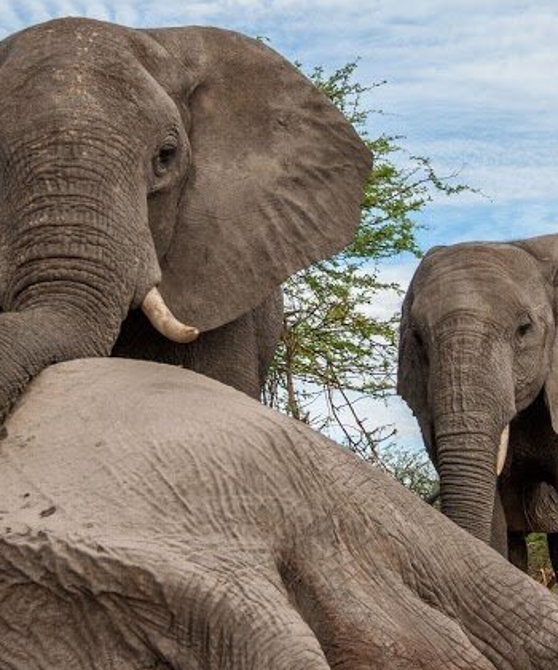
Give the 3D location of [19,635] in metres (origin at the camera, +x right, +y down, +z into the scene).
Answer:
(-0.56, 0.65, 2.81)

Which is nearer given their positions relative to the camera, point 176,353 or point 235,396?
point 235,396

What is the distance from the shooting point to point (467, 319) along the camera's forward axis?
280 inches

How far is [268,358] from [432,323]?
3.88ft

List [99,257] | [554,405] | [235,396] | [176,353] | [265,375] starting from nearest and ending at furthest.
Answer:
1. [235,396]
2. [99,257]
3. [176,353]
4. [265,375]
5. [554,405]

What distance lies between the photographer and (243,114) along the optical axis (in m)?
5.76

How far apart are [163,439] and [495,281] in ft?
15.3

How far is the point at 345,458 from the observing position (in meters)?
3.24

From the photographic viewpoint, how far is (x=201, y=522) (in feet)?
9.39

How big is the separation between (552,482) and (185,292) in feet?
12.1

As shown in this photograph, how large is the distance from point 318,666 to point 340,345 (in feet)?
30.8

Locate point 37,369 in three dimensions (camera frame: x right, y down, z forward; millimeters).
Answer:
(-645, 92, 3422)

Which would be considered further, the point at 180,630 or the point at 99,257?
the point at 99,257

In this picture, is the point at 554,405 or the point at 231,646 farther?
the point at 554,405

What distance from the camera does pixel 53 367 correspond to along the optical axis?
3425 millimetres

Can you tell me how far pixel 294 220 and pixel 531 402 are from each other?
8.63 feet

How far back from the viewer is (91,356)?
3976 millimetres

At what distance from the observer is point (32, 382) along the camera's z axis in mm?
3367

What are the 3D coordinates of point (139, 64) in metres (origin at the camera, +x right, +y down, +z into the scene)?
(-0.54, -1.05, 4.96)

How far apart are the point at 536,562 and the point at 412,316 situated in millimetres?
6354

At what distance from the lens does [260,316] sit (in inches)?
244

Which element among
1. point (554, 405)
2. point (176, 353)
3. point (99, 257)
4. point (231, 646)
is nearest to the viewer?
point (231, 646)

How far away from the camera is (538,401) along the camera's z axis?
7.95 meters
